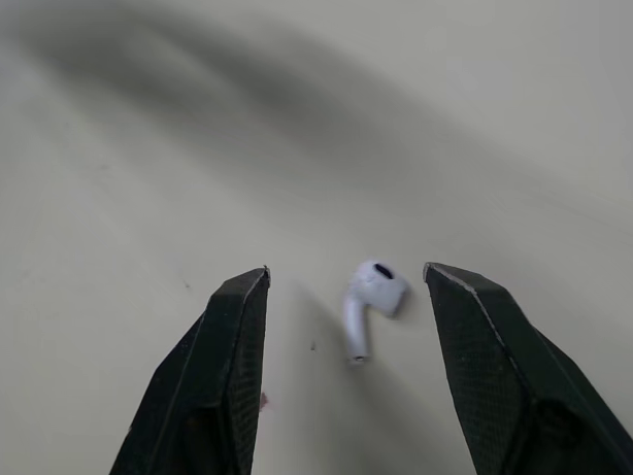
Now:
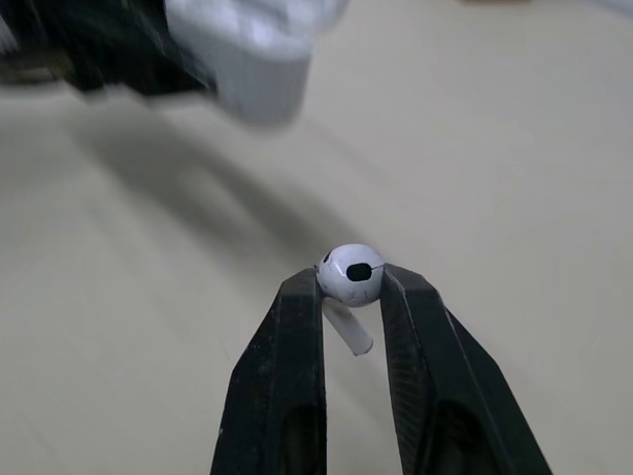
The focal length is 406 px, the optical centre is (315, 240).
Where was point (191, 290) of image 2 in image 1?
[152, 227]
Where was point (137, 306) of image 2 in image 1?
[97, 257]
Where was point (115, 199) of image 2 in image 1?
[57, 136]
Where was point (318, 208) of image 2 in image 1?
[289, 92]
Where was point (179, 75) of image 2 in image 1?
moved
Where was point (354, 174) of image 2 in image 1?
[332, 35]
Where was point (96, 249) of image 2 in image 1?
[46, 201]
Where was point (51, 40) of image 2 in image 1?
out of view
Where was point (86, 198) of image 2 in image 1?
[25, 142]
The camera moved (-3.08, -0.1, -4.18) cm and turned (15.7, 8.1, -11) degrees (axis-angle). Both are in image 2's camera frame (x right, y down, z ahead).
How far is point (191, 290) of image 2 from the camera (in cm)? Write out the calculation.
In image 1: (152, 227)
Lens distortion: small
With the camera's turn undone = (152, 227) rotated by (-15.7, -8.1, 11) degrees = (72, 303)
Disparity in x = 72 - 191 = -119 px
Pixels from centre = 72 - 315 = -243 px
Depth = (focal length · move right - pixels from centre · move ahead) / disparity = (406 · (-3.08) - (-243) · (-4.18)) / (-119) = (-1250.48 - 1015.74) / (-119) = -2266.22 / (-119) = 19.0 cm
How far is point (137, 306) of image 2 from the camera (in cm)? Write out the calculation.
In image 1: (97, 257)
Lens distortion: small
With the camera's turn undone = (97, 257) rotated by (-15.7, -8.1, 11) degrees = (-4, 324)
Disparity in x = -4 - 137 = -141 px
Pixels from centre = -4 - 315 = -319 px
Depth = (focal length · move right - pixels from centre · move ahead) / disparity = (406 · (-3.08) - (-319) · (-4.18)) / (-141) = (-1250.48 - 1333.42) / (-141) = -2583.9 / (-141) = 18.3 cm
